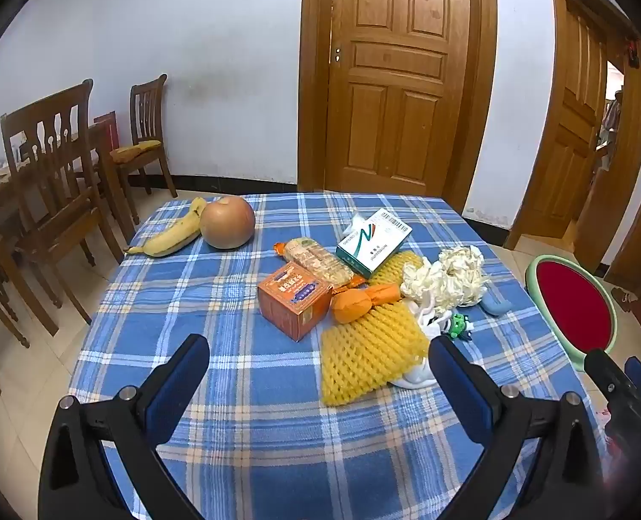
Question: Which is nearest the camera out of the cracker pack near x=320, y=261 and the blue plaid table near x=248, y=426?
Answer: the blue plaid table

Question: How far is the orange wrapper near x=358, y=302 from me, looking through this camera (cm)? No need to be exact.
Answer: roughly 21 cm

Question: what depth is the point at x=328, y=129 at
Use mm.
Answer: roughly 1475 mm

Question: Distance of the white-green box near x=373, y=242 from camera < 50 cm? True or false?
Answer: true

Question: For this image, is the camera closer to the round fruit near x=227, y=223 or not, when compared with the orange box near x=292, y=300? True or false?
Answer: false

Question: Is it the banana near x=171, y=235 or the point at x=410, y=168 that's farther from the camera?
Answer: the point at x=410, y=168

